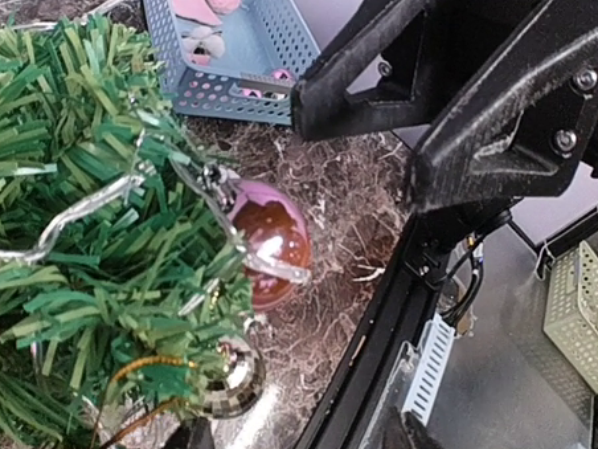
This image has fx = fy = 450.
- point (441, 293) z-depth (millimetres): 574
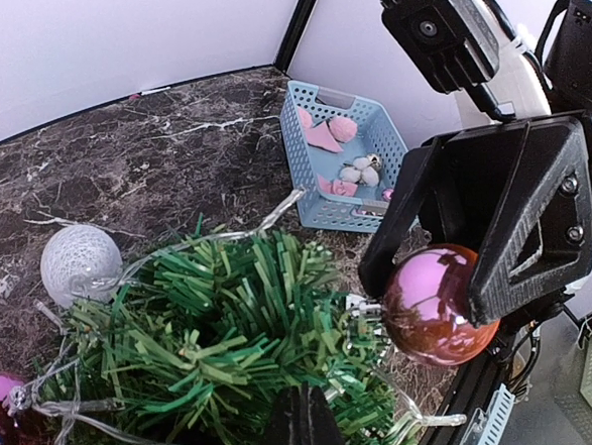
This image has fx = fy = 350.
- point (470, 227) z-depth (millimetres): 165
